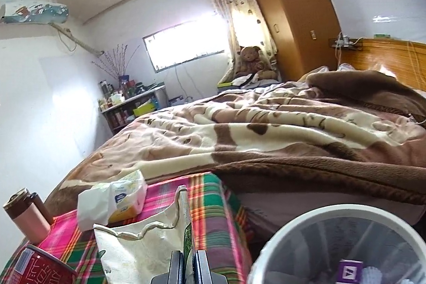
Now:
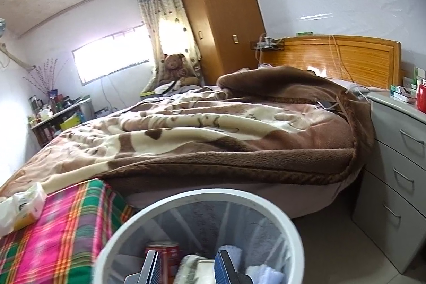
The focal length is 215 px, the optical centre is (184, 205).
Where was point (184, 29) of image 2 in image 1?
[258, 21]
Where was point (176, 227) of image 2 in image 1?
[316, 241]
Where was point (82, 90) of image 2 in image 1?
[155, 77]
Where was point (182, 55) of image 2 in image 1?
[258, 48]
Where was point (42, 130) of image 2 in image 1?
[113, 115]
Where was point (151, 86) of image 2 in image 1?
[228, 77]
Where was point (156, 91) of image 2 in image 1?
[233, 82]
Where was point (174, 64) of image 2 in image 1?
[251, 56]
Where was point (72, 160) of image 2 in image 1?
[162, 147]
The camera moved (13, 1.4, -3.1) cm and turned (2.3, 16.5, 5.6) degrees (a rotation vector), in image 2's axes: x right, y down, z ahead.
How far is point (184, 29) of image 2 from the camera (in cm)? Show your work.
In image 1: (258, 21)
Lens distortion: too large to triangulate
Depth by eye ≈ 190.8 cm
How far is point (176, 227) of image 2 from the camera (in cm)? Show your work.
In image 1: (316, 241)
Lens distortion: too large to triangulate
Depth by eye ≈ 34.5 cm
